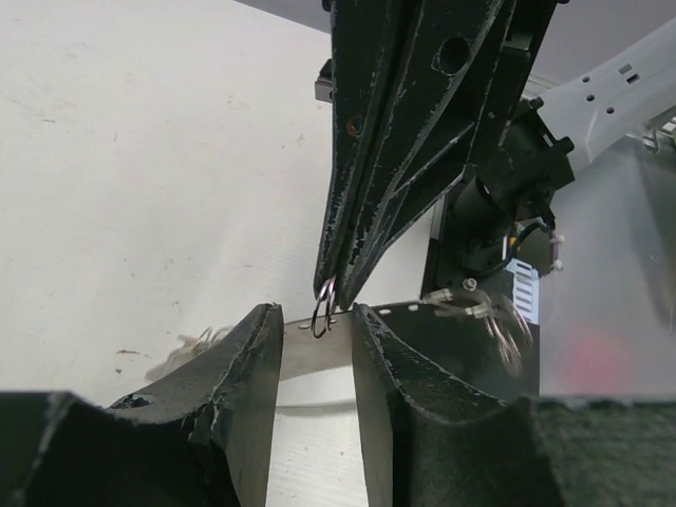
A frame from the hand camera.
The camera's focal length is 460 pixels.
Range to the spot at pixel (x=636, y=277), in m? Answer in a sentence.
From the lens, the spot at pixel (x=636, y=277) is about 0.542 m away.
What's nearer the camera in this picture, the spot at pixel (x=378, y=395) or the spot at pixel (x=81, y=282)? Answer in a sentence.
For the spot at pixel (x=378, y=395) versus the spot at pixel (x=81, y=282), closer to the camera is the spot at pixel (x=378, y=395).
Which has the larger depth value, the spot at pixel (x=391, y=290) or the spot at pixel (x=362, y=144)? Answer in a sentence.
Of the two, the spot at pixel (x=391, y=290) and the spot at pixel (x=362, y=144), the farther is the spot at pixel (x=391, y=290).
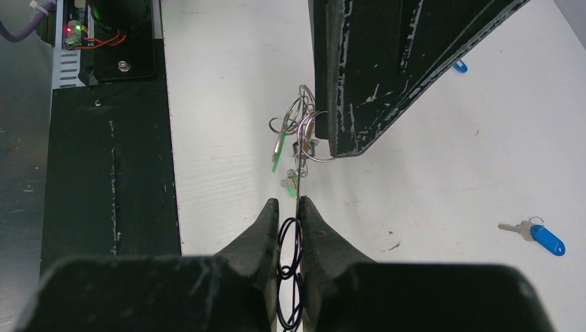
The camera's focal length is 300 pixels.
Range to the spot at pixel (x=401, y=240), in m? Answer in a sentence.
From the lens, the spot at pixel (x=401, y=240) is about 0.348 m away.
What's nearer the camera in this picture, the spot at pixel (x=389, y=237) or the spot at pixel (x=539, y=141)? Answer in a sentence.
For the spot at pixel (x=389, y=237) versus the spot at pixel (x=539, y=141), closer to the camera is the spot at pixel (x=389, y=237).
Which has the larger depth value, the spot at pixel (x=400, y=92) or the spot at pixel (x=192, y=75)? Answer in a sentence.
Of the two, the spot at pixel (x=400, y=92) and the spot at pixel (x=192, y=75), the farther is the spot at pixel (x=192, y=75).
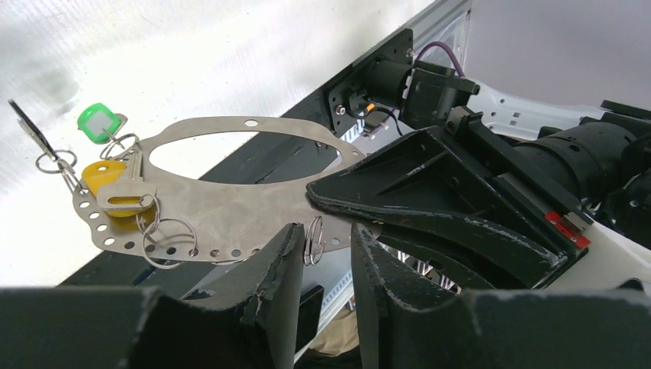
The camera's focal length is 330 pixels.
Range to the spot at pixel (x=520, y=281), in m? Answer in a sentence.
From the lens, the spot at pixel (x=520, y=281) is about 0.165 m away.
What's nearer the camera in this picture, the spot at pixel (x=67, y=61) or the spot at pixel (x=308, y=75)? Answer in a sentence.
For the spot at pixel (x=67, y=61) versus the spot at pixel (x=308, y=75), closer to the camera is the spot at pixel (x=67, y=61).
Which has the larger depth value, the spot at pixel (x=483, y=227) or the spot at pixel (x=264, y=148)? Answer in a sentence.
Of the two, the spot at pixel (x=483, y=227) and the spot at pixel (x=264, y=148), the farther is the spot at pixel (x=264, y=148).
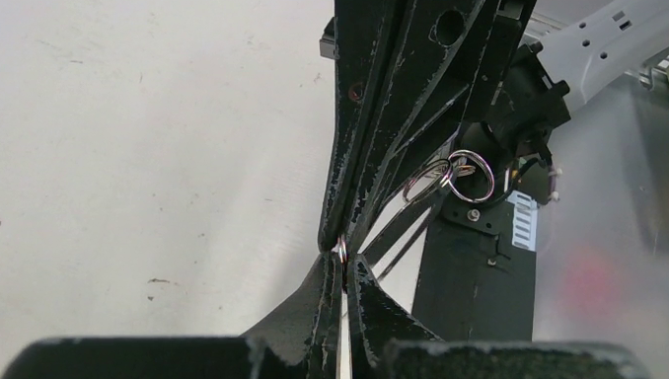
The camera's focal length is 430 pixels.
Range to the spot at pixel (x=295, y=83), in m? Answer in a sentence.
From the lens, the spot at pixel (x=295, y=83) is about 0.516 m away.
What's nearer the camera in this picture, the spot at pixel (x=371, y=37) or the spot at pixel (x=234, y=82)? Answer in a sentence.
For the spot at pixel (x=371, y=37) versus the spot at pixel (x=234, y=82), closer to the camera is the spot at pixel (x=371, y=37).
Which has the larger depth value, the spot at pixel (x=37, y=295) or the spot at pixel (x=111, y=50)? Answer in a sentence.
Of the two, the spot at pixel (x=37, y=295) and the spot at pixel (x=111, y=50), the farther is the spot at pixel (x=111, y=50).
